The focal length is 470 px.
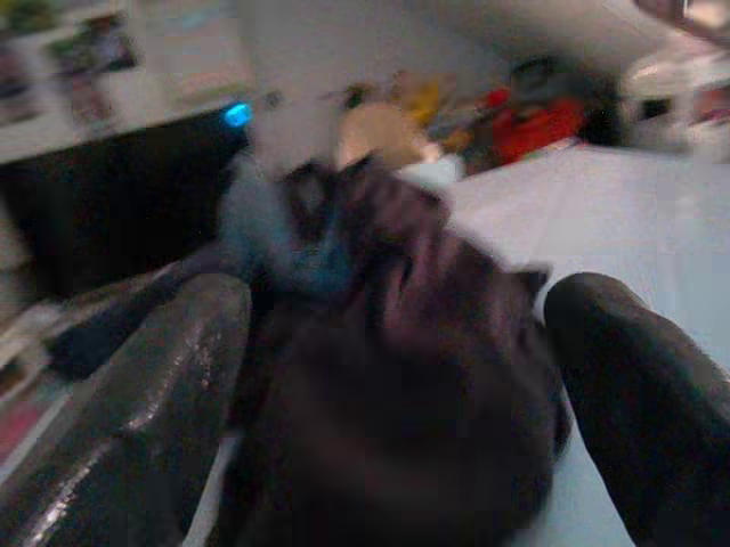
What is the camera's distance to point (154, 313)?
0.08 meters

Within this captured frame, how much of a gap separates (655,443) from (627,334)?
1.7 centimetres

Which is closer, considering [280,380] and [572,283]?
[572,283]

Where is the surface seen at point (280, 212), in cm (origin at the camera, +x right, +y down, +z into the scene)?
(-5.6, -3.7, 29.7)

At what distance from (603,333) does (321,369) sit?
0.502 ft

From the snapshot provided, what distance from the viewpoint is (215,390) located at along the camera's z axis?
76 millimetres

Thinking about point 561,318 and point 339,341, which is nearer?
point 561,318

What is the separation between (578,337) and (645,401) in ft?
0.06

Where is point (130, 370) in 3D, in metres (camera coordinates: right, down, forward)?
(-0.033, 0.014, 0.063)

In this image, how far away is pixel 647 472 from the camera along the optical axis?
0.226ft

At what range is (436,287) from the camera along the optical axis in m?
0.24

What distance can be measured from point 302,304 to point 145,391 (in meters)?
0.20

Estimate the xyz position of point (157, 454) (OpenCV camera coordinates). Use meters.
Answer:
(-0.028, 0.024, 0.060)

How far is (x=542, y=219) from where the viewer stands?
48.2 cm

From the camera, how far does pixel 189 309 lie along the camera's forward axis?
0.255 feet

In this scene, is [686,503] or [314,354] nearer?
[686,503]

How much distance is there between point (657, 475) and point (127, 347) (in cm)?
7.9

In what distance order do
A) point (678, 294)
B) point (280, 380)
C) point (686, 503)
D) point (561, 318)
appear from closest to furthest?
1. point (686, 503)
2. point (561, 318)
3. point (280, 380)
4. point (678, 294)

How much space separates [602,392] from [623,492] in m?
0.02

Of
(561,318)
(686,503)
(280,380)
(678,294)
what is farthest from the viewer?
(678,294)

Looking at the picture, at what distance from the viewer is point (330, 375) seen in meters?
0.21

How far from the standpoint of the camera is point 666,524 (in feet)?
0.21

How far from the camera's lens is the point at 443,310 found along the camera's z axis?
0.753 ft
